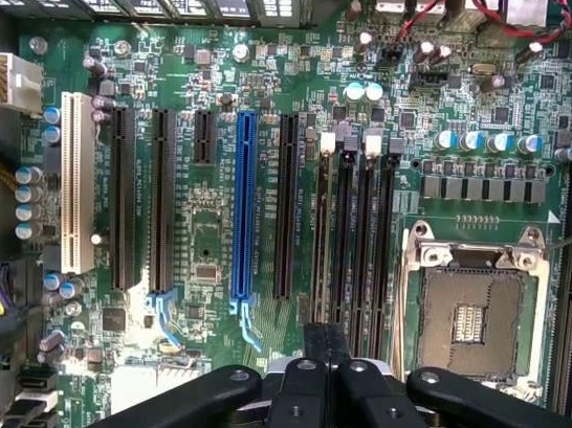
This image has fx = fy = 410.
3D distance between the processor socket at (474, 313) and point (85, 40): 9.3 inches
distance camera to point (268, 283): 8.2 inches
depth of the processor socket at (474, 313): 8.1 inches
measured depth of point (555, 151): 7.9 inches
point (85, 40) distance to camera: 7.9 inches
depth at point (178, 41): 7.9 inches
